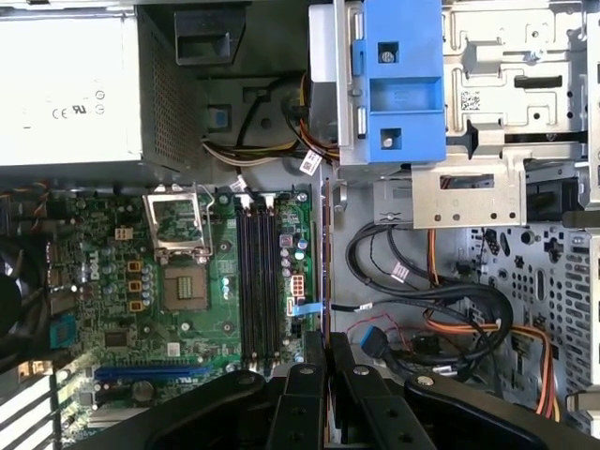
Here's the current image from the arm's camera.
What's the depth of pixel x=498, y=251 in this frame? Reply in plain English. Pixel x=498, y=251 sits about 30.3 centimeters away.
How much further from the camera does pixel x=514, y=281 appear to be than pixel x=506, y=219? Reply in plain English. I'd say 8.7 centimeters.
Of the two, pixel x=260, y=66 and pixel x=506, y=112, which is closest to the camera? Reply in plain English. Looks like pixel x=506, y=112.
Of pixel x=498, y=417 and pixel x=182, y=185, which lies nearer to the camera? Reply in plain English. The closer one is pixel x=498, y=417.
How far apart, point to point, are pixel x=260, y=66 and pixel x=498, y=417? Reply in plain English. About 30.2 centimeters, straight-line.
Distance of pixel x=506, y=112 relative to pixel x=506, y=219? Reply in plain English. 5.7 centimeters
